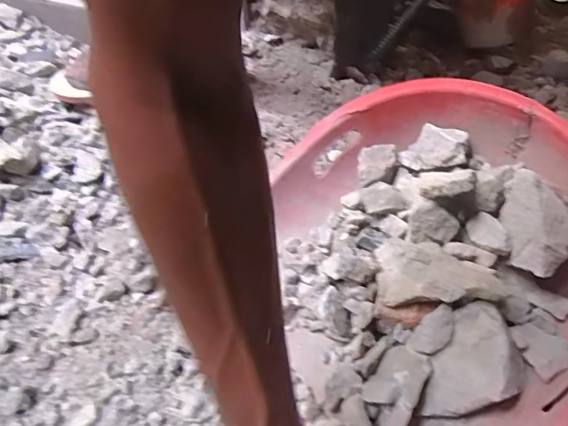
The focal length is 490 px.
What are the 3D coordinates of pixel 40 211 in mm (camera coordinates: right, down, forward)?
(-292, -4, 660)

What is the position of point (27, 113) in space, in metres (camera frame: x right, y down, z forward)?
(-0.342, -0.138, 0.730)

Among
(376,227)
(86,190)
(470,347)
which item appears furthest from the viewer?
(86,190)

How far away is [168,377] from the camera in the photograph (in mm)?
522

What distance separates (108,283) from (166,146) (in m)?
0.378

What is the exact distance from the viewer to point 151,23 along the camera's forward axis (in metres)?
0.202

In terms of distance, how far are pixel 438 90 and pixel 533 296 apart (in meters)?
0.282

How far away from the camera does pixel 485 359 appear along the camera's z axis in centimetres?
47.6

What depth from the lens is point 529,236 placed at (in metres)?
0.506

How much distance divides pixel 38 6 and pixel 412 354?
925 millimetres

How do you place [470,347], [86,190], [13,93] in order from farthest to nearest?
[13,93]
[86,190]
[470,347]

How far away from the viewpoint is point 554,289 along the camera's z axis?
0.550 m

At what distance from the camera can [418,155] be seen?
2.047 feet

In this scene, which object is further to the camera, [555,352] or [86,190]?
[86,190]

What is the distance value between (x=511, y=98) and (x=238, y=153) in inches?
17.71

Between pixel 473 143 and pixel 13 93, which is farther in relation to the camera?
pixel 13 93

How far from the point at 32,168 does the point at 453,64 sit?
0.849m

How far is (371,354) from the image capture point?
52.3cm

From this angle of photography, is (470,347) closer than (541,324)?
Yes

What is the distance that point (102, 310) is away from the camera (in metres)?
0.558

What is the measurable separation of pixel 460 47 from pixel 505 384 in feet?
2.724

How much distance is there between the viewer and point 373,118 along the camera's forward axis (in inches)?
24.91

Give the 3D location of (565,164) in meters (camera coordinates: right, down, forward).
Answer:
(0.352, -0.061, 0.559)
